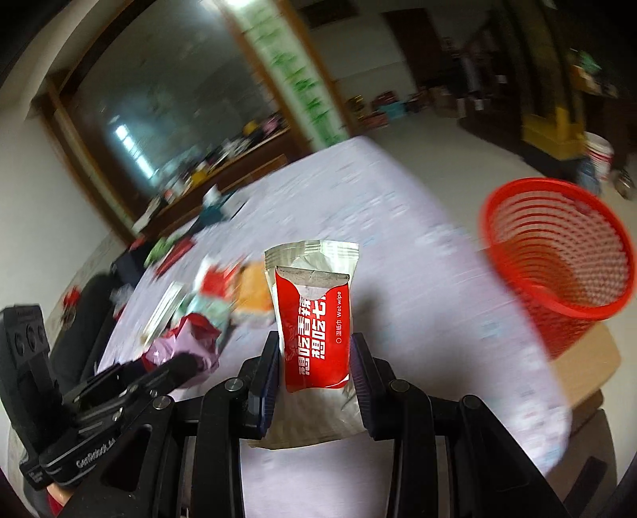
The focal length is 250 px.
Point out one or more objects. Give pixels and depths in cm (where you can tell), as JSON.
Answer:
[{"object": "red basket", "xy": [557, 263]}, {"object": "wet wipe pack", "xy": [315, 323], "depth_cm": 11.3}]

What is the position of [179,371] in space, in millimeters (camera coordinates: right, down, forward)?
(-88, 63, 135)

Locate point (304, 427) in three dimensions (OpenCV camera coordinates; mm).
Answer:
(-4, 71, 99)

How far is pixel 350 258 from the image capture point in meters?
0.14

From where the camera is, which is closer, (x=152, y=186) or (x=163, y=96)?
(x=163, y=96)

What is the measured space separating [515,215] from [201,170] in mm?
1364

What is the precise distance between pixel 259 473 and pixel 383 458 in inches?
4.19

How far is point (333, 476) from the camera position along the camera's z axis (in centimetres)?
13.4

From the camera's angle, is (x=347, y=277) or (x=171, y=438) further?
(x=347, y=277)

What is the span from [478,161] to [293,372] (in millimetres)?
2335

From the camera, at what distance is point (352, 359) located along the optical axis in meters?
0.10

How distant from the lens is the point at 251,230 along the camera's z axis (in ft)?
1.74

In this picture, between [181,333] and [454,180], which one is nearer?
[181,333]

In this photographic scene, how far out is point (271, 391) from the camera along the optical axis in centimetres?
8.7

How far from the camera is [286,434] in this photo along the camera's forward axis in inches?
3.81

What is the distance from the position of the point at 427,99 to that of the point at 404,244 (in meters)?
4.58

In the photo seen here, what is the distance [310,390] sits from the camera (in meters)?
0.10

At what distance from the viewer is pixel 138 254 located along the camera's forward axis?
1.29 m
